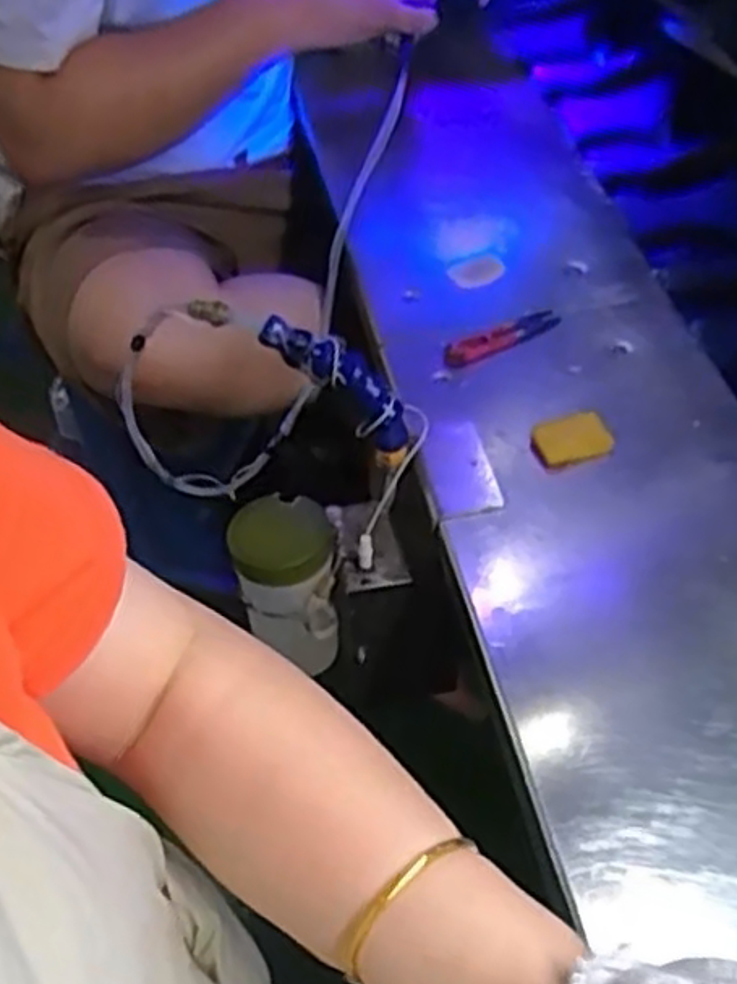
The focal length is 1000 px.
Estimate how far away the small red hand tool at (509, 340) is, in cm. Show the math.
Edge pixels: (443, 361), (558, 315)
Actual size across the line of sight ≈ 9.7 cm
Apparent size = √((558 - 443)² + (361 - 315)²) = 124 px
Depth = focal length × actual size / apparent size = 1000 × 9.7 / 124 = 78.2 cm
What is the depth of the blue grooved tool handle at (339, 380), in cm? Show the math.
Edge pixels: (273, 315), (409, 445)
Actual size across the line of sight ≈ 12.7 cm
Apparent size = √((409 - 273)² + (445 - 315)²) = 188 px
Depth = focal length × actual size / apparent size = 1000 × 12.7 / 188 = 67.6 cm
